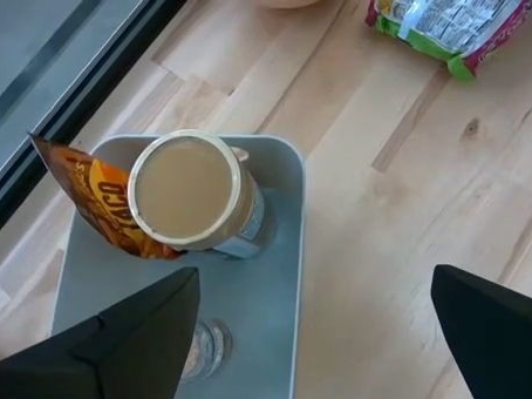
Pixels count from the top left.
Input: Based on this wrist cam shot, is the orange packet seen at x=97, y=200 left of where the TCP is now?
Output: Yes
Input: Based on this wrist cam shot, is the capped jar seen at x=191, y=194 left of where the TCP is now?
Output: Yes
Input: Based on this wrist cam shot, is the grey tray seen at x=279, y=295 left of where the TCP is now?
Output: Yes
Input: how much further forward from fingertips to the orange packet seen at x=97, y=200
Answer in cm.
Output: Approximately 10.6 centimetres.
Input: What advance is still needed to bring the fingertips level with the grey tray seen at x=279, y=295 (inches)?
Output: 5.7 inches forward.
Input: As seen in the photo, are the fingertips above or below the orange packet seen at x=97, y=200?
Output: In the photo, the fingertips are below the orange packet seen at x=97, y=200.
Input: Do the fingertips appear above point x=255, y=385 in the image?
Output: Yes.
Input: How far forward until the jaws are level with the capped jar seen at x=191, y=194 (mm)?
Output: That'd be 81 millimetres.
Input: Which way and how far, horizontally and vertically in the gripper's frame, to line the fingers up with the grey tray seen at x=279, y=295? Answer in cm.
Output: Move the gripper 1.3 centimetres left and 9.5 centimetres down.
